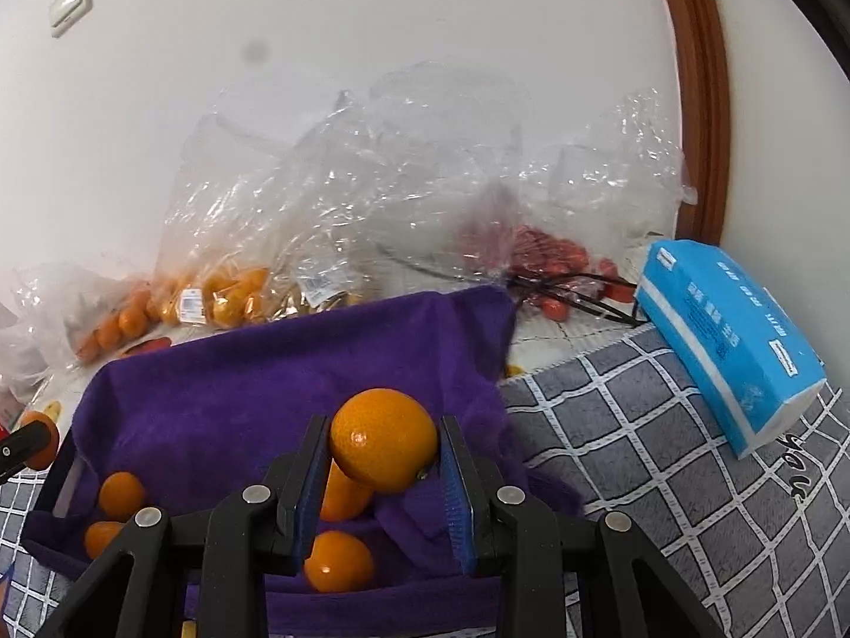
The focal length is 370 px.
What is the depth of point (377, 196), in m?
0.263
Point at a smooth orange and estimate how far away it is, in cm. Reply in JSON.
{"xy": [381, 433], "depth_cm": 10.2}
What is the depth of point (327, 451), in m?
0.104
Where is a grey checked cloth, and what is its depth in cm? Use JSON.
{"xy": [664, 463], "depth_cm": 14.6}
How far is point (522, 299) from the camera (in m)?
0.272
